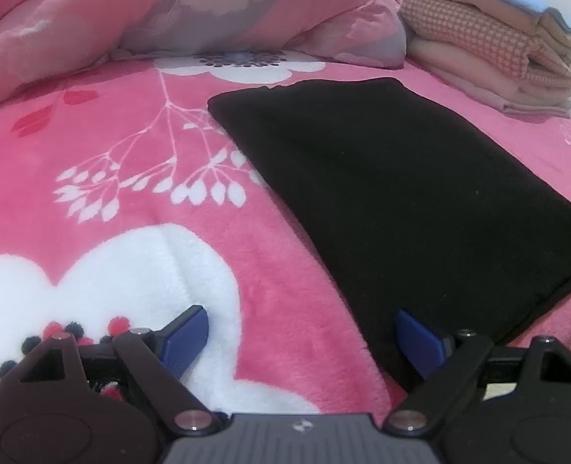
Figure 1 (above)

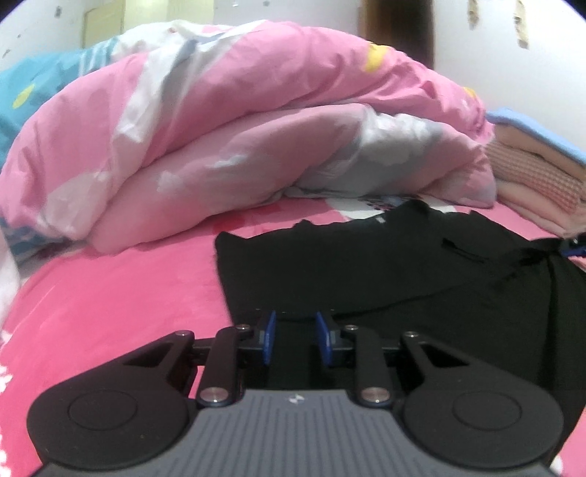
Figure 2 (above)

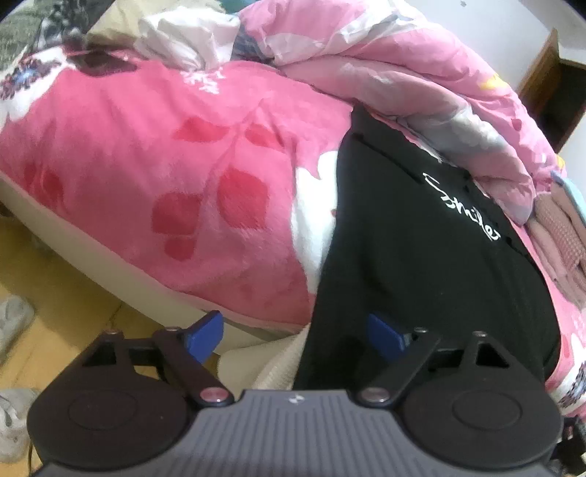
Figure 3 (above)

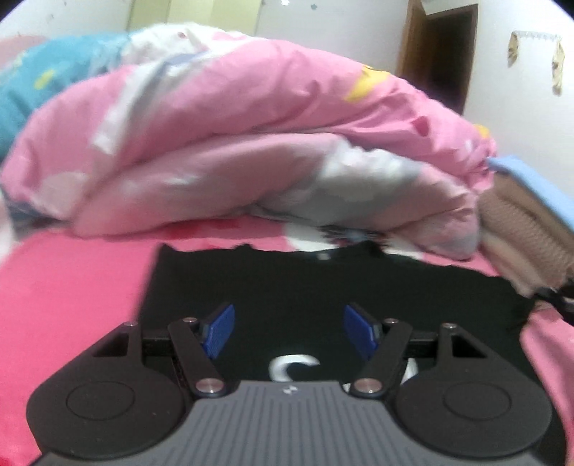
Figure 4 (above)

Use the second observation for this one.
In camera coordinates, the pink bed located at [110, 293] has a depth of 9 in.
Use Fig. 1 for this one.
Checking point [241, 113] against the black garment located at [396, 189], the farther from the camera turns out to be point [241, 113].
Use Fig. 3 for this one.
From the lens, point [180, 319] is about 16 in away.
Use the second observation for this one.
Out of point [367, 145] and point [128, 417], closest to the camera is point [128, 417].
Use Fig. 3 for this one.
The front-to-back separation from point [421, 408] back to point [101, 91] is 6 in.
